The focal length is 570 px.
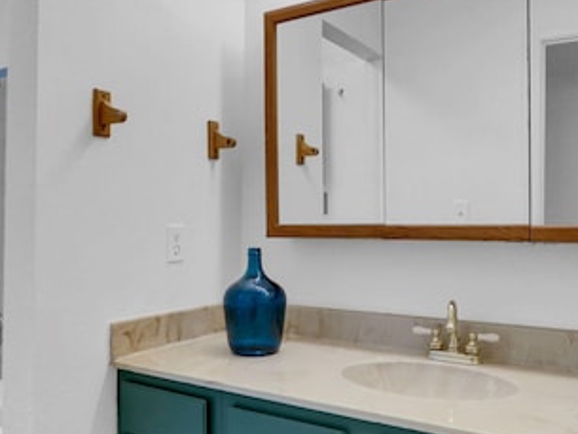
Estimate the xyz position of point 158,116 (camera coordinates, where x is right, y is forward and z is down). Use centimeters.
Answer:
(-37, 164, -29)

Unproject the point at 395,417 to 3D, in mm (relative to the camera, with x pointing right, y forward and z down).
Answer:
(203, 1067, 379)

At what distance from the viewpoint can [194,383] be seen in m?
1.35

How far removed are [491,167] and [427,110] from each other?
249 mm

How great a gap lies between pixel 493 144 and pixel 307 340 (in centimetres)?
81

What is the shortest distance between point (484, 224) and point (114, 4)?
1135 mm

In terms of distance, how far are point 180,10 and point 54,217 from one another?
0.75 meters

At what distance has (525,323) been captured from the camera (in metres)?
1.45

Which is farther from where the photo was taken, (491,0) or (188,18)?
(188,18)

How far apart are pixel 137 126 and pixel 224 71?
17.0 inches

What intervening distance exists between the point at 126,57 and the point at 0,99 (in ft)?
6.16

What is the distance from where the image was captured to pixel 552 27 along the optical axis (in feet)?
4.56

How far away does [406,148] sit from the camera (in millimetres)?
1617

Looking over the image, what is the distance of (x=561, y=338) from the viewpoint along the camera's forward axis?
54.1 inches

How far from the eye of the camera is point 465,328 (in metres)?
1.53

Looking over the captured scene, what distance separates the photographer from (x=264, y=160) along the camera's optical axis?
1.90 meters

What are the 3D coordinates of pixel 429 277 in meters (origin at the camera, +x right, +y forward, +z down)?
(0.41, 1.61, 0.17)

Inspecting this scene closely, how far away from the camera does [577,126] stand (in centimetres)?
135

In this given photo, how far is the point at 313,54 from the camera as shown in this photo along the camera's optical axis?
178 centimetres

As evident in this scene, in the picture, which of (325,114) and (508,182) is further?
(325,114)
